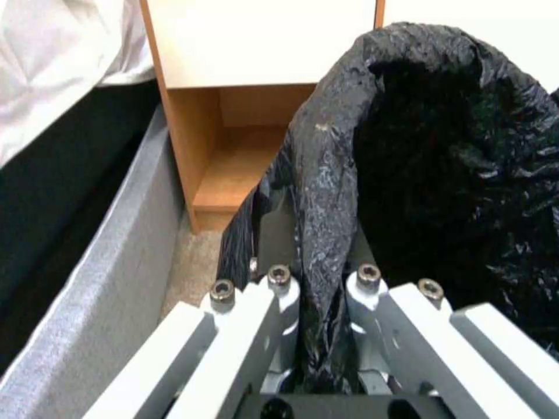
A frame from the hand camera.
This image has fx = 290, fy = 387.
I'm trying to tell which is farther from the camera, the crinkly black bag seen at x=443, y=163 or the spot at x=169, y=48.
spot at x=169, y=48
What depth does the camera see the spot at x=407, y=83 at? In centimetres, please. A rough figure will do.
16
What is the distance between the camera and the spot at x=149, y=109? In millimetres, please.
619
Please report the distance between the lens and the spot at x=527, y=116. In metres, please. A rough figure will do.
0.18
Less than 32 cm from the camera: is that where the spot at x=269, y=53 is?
No
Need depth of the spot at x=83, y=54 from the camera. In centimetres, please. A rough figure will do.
32
